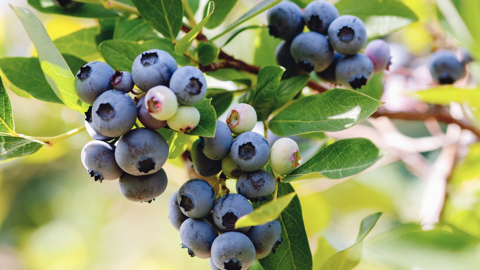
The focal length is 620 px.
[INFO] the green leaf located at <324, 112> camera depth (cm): 22
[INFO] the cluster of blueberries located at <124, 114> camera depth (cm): 18
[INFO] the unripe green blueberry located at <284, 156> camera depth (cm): 20
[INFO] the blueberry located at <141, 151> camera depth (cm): 18
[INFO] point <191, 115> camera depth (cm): 18
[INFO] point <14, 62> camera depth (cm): 24
